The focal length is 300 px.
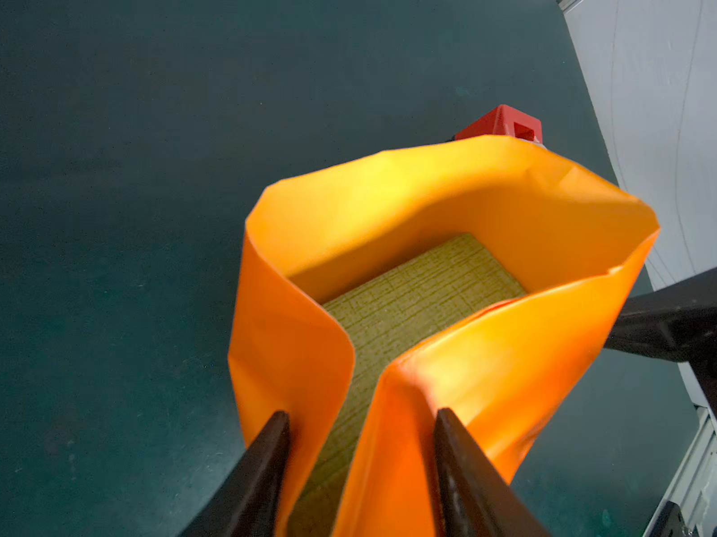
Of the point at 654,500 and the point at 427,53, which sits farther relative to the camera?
the point at 654,500

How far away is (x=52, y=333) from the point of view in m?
0.164

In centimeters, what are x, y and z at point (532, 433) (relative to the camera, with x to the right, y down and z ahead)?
(7.2, 6.4, 12.5)

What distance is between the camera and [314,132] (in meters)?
0.249

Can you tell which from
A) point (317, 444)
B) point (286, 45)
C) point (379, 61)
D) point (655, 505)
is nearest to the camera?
point (317, 444)

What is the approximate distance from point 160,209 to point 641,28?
2.259ft

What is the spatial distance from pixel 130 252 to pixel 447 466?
0.200 metres

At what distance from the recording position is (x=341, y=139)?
0.853 feet

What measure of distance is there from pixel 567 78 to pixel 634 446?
0.524 metres

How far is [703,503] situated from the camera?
1.631ft

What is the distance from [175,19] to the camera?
0.208 m

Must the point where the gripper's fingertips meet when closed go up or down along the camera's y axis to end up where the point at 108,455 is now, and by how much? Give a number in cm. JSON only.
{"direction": "down", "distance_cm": 4.9}

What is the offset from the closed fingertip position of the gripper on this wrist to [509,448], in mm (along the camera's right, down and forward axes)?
(57, 17, 20)

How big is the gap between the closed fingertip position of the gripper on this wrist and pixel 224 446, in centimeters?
14.5

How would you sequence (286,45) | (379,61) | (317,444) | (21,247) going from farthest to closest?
1. (379,61)
2. (286,45)
3. (21,247)
4. (317,444)

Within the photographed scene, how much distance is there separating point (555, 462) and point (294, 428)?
38.3 centimetres

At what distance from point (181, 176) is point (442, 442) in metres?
0.209

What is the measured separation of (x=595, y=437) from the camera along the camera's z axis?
1.253 feet

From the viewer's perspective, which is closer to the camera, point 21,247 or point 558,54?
point 21,247

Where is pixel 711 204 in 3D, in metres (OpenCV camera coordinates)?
(0.527, -0.089, 0.438)

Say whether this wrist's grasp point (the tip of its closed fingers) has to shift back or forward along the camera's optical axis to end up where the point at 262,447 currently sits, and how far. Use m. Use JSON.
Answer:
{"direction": "back", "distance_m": 0.018}

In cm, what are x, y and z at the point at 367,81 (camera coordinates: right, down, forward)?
(0.9, -16.6, 28.1)

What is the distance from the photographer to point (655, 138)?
46.6cm

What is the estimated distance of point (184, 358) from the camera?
19.1cm

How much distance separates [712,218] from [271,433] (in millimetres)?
671

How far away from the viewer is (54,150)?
0.564 feet
